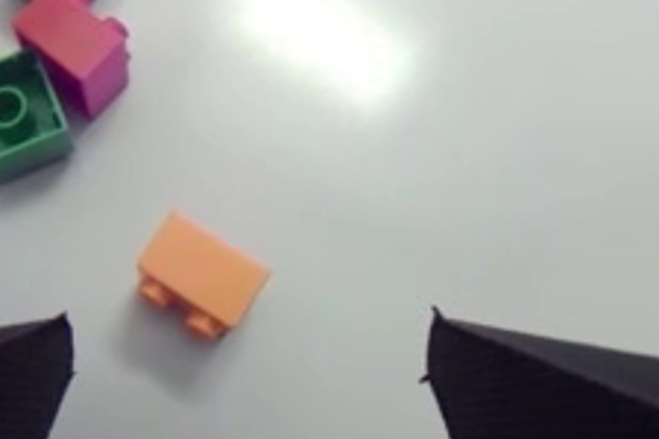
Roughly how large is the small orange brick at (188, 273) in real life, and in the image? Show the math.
Actual size ≈ 3.1 cm
Endpoints: (147, 246), (245, 311)
Size in the image = √((245 - 147)² + (311 - 246)²) = 118 px
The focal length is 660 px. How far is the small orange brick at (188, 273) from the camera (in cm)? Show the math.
Distance = focal length · actual size / size in the image = 660 · 3.1 / 118 = 17.3 cm
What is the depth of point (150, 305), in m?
0.20
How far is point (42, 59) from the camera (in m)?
0.20
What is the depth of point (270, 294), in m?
0.21
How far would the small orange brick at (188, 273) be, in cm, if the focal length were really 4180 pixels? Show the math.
Distance = focal length · actual size / size in the image = 4180 · 3.1 / 118 = 109.8 cm
